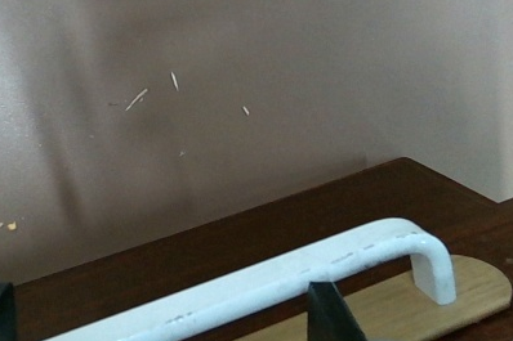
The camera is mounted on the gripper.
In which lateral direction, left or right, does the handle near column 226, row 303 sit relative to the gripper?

Right.

